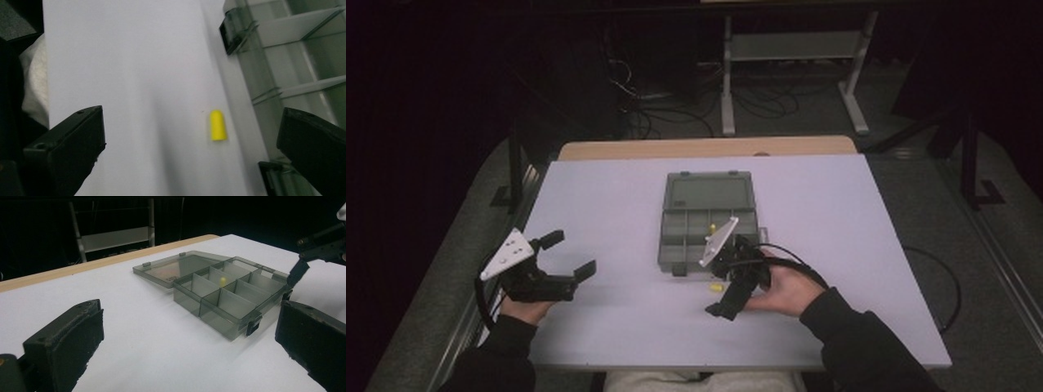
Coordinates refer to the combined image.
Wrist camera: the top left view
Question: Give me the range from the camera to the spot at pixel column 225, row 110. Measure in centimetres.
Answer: 15.1 cm

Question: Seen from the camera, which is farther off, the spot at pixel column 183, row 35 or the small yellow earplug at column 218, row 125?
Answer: the spot at pixel column 183, row 35

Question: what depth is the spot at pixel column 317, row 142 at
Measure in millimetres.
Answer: 66 mm

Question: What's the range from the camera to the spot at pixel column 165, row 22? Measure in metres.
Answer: 0.171 m

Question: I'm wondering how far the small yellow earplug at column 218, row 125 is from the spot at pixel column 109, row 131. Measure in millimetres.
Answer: 90 mm

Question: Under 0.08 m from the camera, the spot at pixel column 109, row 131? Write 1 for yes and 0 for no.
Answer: 0

